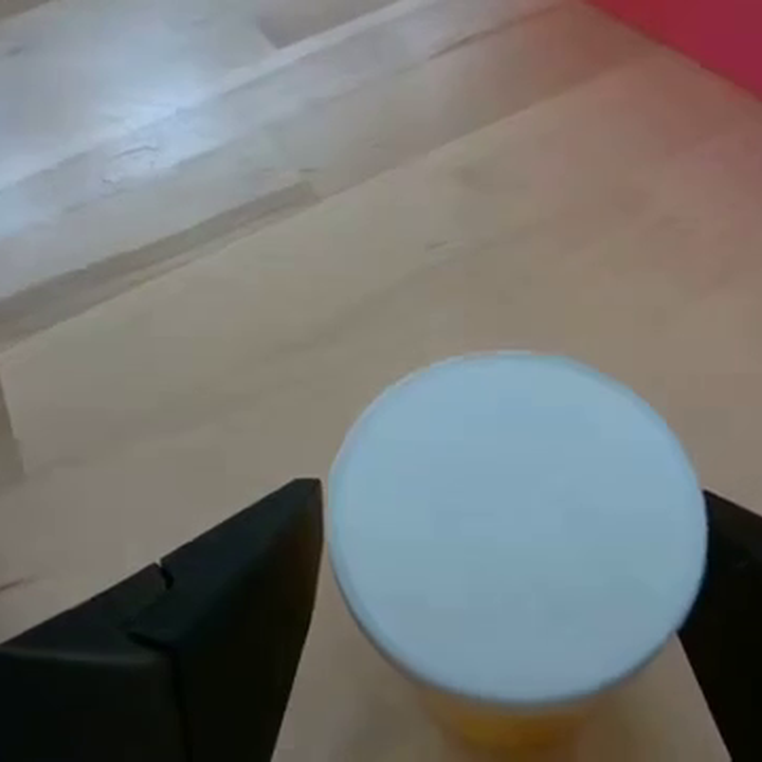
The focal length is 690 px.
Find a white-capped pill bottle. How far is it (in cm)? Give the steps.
Position in the image: (517, 523)
Edges: (385, 656), (641, 400)
Apparent span = √((641 − 385)² + (656 − 400)²) = 362 px
Physical span ≈ 4.9 cm
Distance = focal length × physical span / apparent span = 690 × 4.9 / 362 = 9.3 cm
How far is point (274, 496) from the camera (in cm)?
9.7
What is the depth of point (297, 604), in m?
0.092
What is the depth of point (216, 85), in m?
0.265
